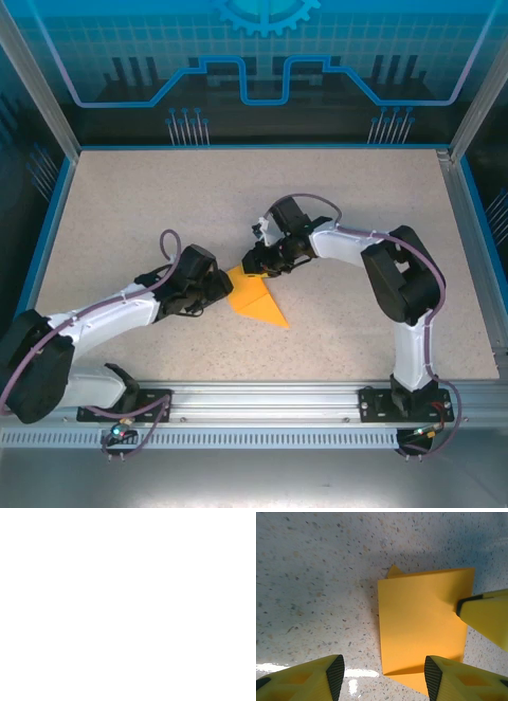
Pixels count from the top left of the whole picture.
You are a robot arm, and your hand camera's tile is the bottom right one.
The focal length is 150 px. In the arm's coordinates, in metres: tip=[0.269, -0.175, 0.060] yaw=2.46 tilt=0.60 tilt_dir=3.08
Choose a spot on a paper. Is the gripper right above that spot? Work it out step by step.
Paper: pixel (421, 623)
Where the gripper would land: (357, 638)
Offset right in the image ≈ 0.054 m
Offset up in the image ≈ 0.013 m
Image right, in the arm's axes = (cos(yaw), sin(yaw)) = (cos(2.46), sin(2.46)) = (-0.777, 0.630)
Image up, in the arm's axes = (-sin(yaw), cos(yaw)) = (-0.630, -0.777)
Move = offset right × image right + offset up × image up = 0.054 × (-0.777, 0.630) + 0.013 × (-0.630, -0.777) = (-0.050, 0.024) m
Target = tip + move = (0.269, -0.175) + (-0.050, 0.024) = (0.219, -0.151) m
Length of the move = √((-0.050)² + 0.024²) = 0.055 m
Lined up (within 0.02 m)? 0.055 ≥ 0.02, so no
